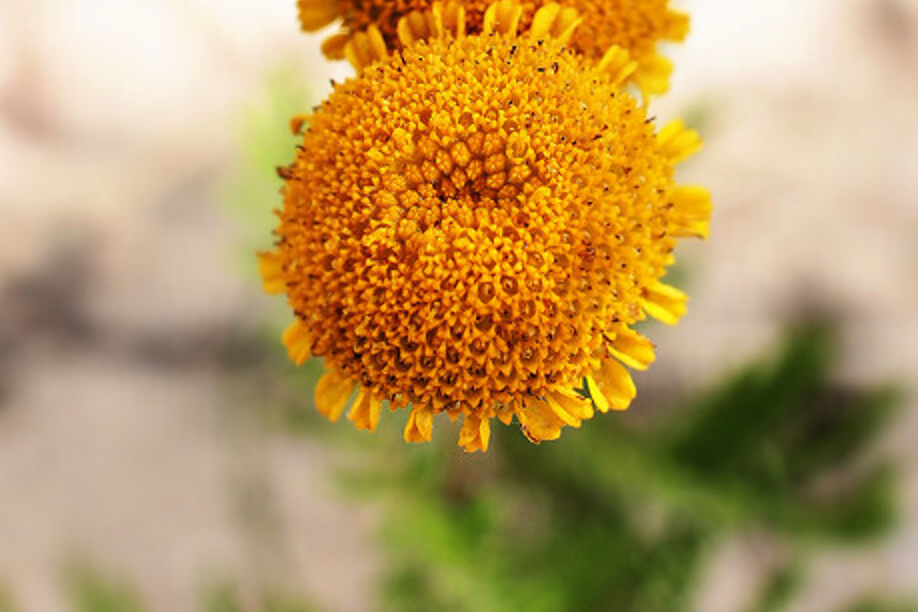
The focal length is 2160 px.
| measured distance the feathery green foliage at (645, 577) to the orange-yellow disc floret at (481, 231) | 0.058 m. |
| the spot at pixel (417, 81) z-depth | 0.057 m. |
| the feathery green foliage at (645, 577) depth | 0.107 m. |
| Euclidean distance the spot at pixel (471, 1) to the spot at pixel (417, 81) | 0.004 m. |
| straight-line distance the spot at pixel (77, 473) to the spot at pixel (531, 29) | 0.095 m. |
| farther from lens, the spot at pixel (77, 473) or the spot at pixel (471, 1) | The spot at pixel (77, 473). |
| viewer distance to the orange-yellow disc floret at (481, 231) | 0.055 m. |
